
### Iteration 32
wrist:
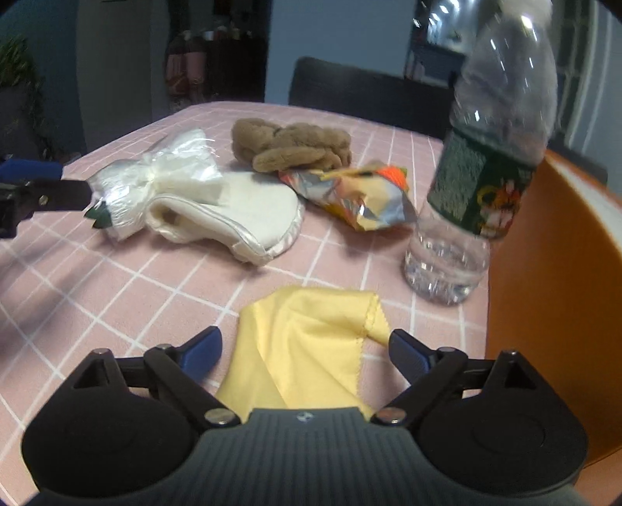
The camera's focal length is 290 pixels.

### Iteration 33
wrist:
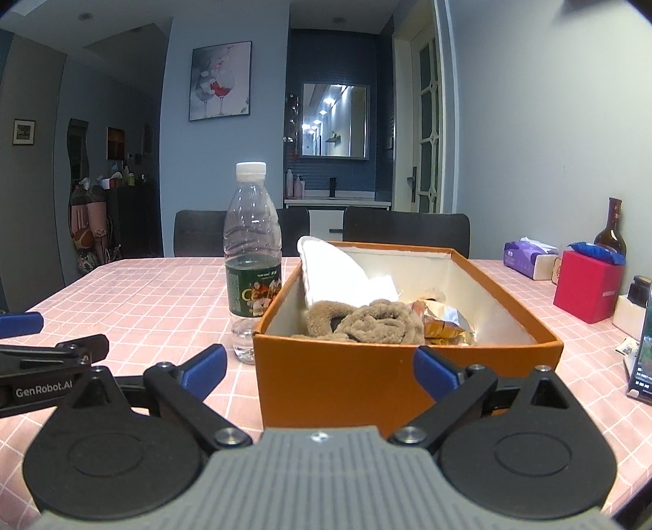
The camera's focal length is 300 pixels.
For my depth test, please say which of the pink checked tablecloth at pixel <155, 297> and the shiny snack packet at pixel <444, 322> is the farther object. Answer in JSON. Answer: {"value": "pink checked tablecloth"}
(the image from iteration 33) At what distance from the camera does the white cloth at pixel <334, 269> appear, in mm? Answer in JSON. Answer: {"value_mm": 365}
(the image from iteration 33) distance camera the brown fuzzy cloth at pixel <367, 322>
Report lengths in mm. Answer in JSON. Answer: {"value_mm": 249}
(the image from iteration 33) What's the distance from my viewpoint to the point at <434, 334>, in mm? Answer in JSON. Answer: {"value_mm": 313}
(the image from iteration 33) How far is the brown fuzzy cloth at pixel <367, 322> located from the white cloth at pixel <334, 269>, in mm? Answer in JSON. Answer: {"value_mm": 127}
